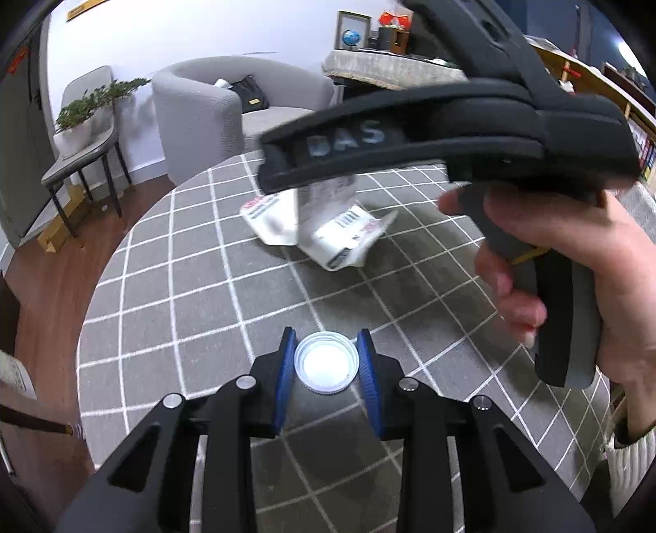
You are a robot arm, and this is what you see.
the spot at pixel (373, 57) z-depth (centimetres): 87.9
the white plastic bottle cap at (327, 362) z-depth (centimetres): 11.6
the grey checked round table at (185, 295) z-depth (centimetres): 13.5
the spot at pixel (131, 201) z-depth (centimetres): 104.8
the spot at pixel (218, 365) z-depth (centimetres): 11.2
